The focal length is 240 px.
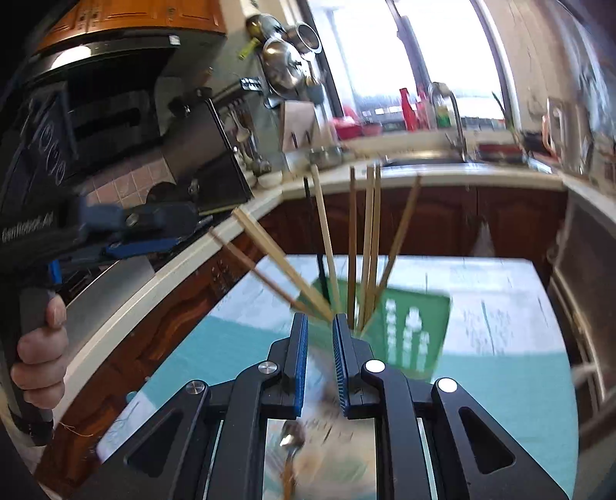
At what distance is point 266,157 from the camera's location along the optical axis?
981 mm

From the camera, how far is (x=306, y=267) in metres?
0.525

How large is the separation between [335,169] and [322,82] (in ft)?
1.931

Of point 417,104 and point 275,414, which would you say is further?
point 417,104

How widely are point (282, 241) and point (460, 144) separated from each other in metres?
0.914

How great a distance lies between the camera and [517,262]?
0.342 m

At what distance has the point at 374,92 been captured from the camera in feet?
3.479

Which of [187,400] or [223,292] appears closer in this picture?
[187,400]

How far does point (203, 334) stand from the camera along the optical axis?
0.399 m

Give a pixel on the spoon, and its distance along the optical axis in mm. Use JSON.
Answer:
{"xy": [292, 434], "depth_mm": 212}

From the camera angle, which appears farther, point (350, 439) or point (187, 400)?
point (350, 439)

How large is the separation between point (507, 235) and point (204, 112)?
3.728 ft

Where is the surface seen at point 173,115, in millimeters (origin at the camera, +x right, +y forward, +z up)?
(-694, 807, 721)

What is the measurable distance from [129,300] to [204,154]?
0.609 metres

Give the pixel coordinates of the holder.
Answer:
[408, 334]

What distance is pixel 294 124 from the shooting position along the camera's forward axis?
909 mm

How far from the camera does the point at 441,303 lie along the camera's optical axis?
0.547ft

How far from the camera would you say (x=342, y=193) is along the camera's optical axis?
758 millimetres

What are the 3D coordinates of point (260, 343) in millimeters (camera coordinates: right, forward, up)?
(-91, 353, -127)
